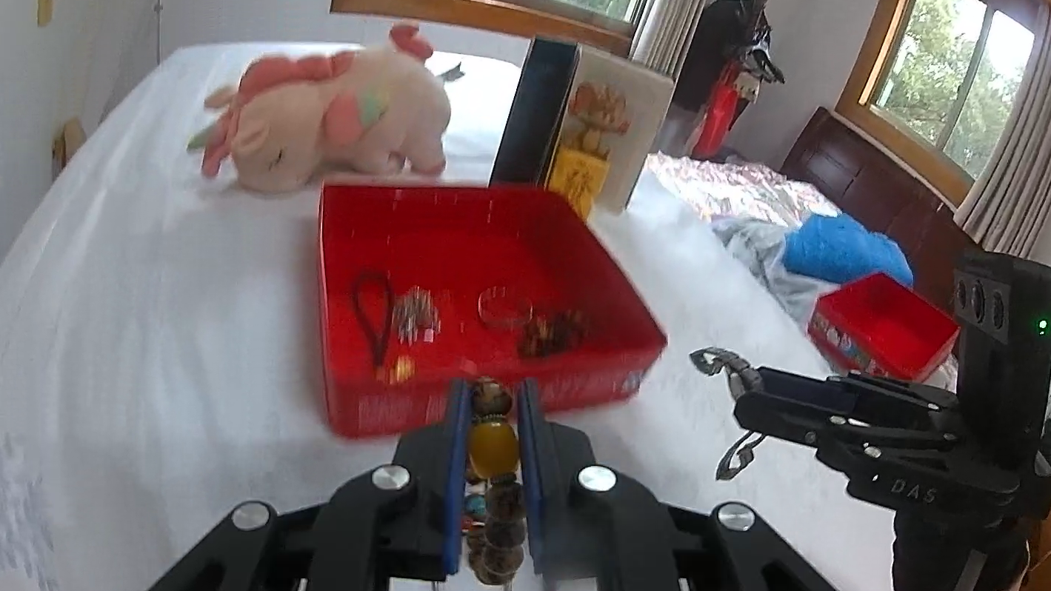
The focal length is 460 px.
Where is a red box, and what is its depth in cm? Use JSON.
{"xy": [455, 242], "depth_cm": 47.9}
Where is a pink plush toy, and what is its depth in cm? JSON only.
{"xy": [369, 109], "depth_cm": 44.1}
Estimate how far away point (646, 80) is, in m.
0.52
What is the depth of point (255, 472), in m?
0.24
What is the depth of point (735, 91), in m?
2.13
